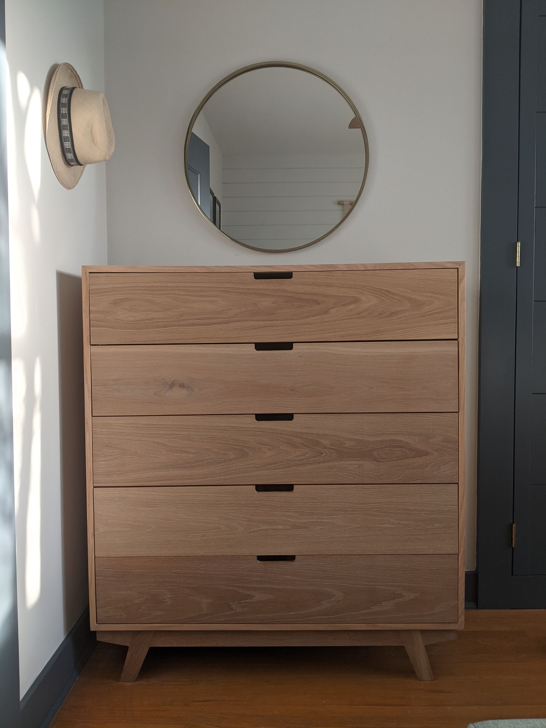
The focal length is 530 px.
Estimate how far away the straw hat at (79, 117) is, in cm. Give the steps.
Opposite edges: (57, 66), (79, 179)
True size ≈ 32.0 cm
Size in pixels = sqrt((79 - 57)^2 + (179 - 66)^2) = 115 px
Distance = focal length * true size / size in pixels = 530 * 32.0 / 115 = 147.5 cm
